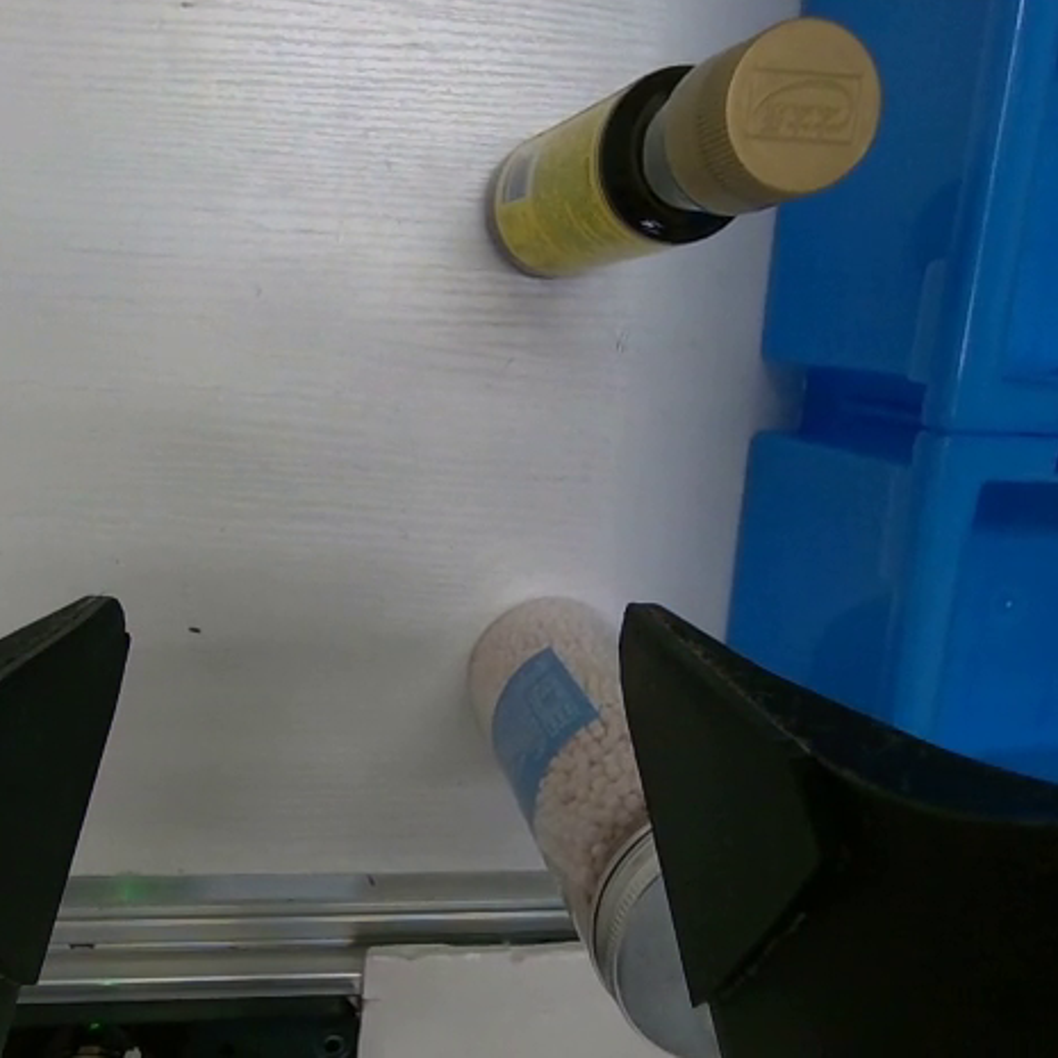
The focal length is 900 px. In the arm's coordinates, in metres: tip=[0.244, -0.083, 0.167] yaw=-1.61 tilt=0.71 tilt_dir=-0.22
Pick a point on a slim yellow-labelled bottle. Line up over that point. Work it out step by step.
Slim yellow-labelled bottle: at (747, 130)
Where the gripper would land: (316, 484)
Error right in the image ≈ 0.063 m
Error up in the image ≈ 0.080 m
Image right, in the arm's axes = (cos(yaw), sin(yaw)) = (cos(-1.61), sin(-1.61)) = (-0.039, -0.999)
Image up, in the arm's axes = (-sin(yaw), cos(yaw)) = (0.999, -0.039)
Move = error right × image right + error up × image up = 0.063 × (-0.039, -0.999) + 0.080 × (0.999, -0.039) = (0.077, -0.066) m
New position = tip + move = (0.244, -0.083) + (0.077, -0.066) = (0.321, -0.149) m
Distance to move = √(0.077² + (-0.066)²) = 0.101 m
Lined up before the move (within 0.02 m)? 0.101 ≥ 0.02, so no
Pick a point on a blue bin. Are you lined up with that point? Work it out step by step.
Blue bin: at (959, 290)
Where the gripper would land: (316, 484)
Error right in the image ≈ 0.143 m
Error up in the image ≈ 0.059 m
Image right, in the arm's axes = (cos(yaw), sin(yaw)) = (cos(-1.61), sin(-1.61)) = (-0.039, -0.999)
Image up, in the arm's axes = (-sin(yaw), cos(yaw)) = (0.999, -0.039)
Move = error right × image right + error up × image up = 0.143 × (-0.039, -0.999) + 0.059 × (0.999, -0.039) = (0.053, -0.145) m
New position = tip + move = (0.244, -0.083) + (0.053, -0.145) = (0.297, -0.228) m
Distance to move = √(0.053² + (-0.145)²) = 0.154 m
Lined up (within 0.02 m)? 0.154 ≥ 0.02, so no
